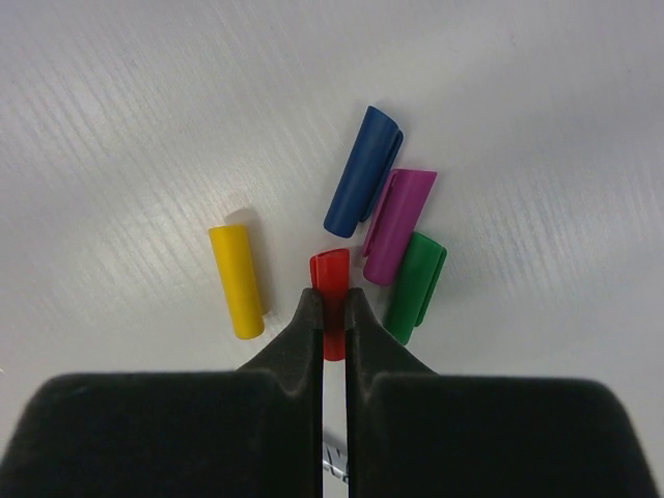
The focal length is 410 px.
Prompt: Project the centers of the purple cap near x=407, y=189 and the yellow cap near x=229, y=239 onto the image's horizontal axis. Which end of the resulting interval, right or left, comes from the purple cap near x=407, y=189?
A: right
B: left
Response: A

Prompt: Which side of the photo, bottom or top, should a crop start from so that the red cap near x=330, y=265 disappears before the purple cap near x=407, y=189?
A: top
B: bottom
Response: B

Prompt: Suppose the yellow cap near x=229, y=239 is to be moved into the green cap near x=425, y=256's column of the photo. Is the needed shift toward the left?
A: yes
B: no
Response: B

